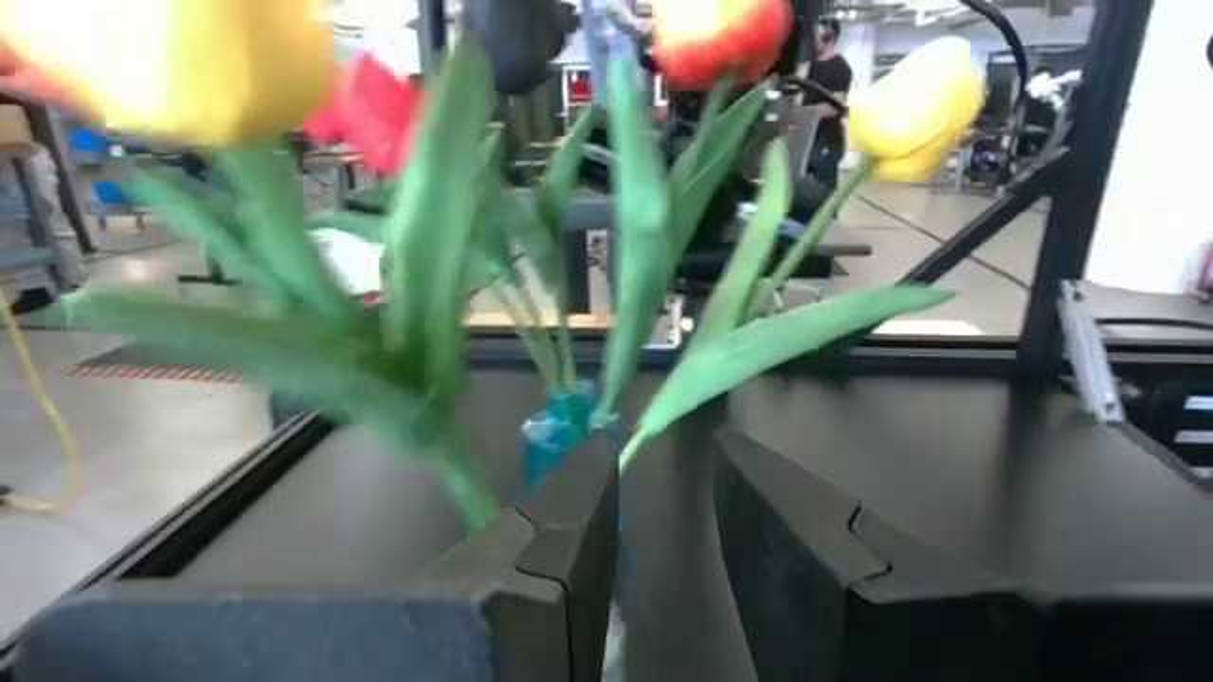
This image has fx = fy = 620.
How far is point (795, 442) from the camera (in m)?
0.543
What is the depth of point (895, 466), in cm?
50.1
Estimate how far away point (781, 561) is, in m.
0.074
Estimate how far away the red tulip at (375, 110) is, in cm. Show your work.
Real size ~ 3.2 cm
Endpoints: (352, 147), (398, 77)
Size in pixels = sqrt((398 - 352)**2 + (147 - 77)**2) = 84 px
Distance = focal length * real size / size in pixels = 620 * 3.2 / 84 = 23.6 cm
